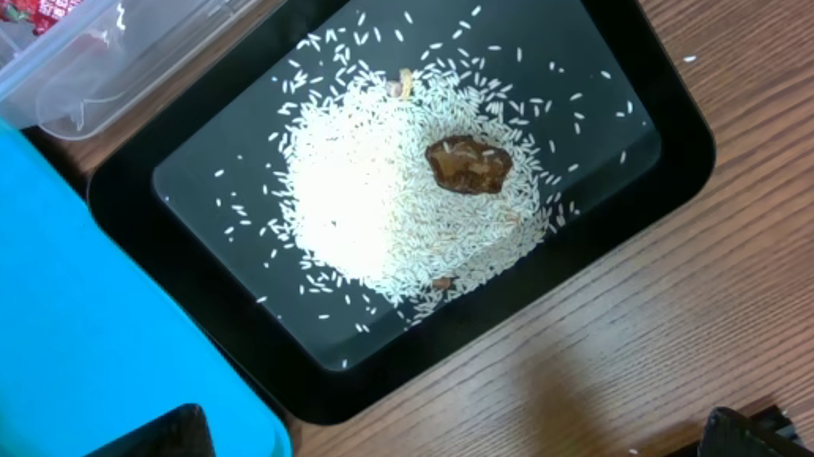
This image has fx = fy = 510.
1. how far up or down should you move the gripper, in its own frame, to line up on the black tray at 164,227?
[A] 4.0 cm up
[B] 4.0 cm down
[B]
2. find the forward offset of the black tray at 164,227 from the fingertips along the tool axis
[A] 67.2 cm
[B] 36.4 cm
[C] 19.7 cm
[C]
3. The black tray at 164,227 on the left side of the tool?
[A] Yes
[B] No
[A]
